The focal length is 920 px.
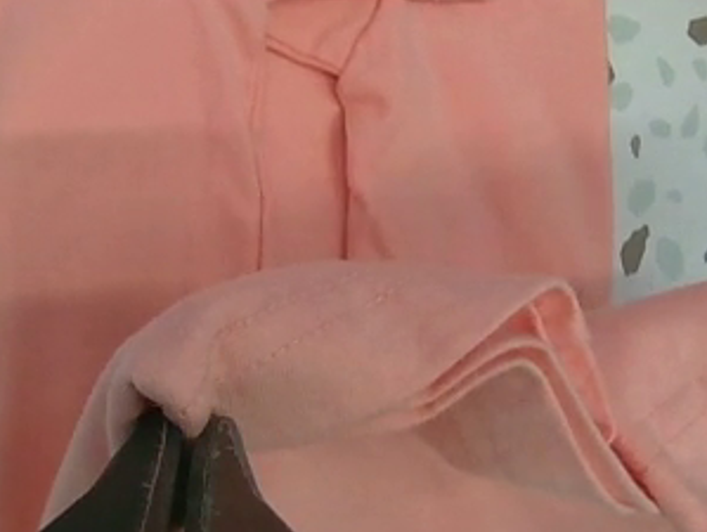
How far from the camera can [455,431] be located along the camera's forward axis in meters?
0.194

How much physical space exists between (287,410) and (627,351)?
87mm

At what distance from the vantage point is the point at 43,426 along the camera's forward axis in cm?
22.8

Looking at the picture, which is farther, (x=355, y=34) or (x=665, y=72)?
(x=665, y=72)

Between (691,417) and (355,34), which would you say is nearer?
(691,417)

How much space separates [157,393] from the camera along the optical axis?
132 millimetres

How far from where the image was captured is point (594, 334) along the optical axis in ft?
0.676

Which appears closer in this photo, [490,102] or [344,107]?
[344,107]

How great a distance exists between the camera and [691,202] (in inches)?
14.80

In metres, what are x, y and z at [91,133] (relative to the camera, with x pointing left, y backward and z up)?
(0.070, -0.240, 0.035)

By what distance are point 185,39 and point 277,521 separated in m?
0.185

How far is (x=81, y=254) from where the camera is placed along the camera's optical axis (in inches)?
9.38

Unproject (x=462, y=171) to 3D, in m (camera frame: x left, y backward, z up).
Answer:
(-0.034, -0.304, 0.030)

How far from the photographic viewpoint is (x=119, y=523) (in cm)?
9.3

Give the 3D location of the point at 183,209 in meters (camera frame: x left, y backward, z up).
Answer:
(0.048, -0.255, 0.016)

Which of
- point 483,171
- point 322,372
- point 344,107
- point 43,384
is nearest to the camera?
point 322,372

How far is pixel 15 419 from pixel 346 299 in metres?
0.113

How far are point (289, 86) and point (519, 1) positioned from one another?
0.307ft

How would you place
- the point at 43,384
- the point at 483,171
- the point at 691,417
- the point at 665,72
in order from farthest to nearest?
1. the point at 665,72
2. the point at 483,171
3. the point at 43,384
4. the point at 691,417

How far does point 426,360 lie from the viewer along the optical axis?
0.529 ft

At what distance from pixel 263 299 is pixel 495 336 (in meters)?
0.047

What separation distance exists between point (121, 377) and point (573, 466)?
100mm

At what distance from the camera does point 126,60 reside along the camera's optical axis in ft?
0.804
